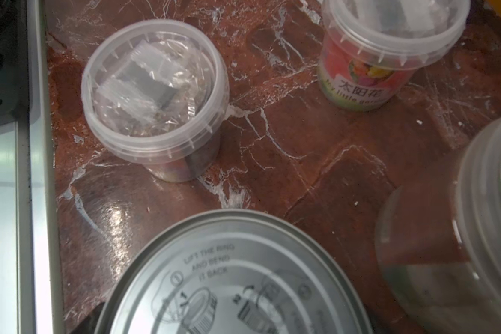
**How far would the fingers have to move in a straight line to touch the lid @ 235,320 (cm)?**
about 1.9 centimetres

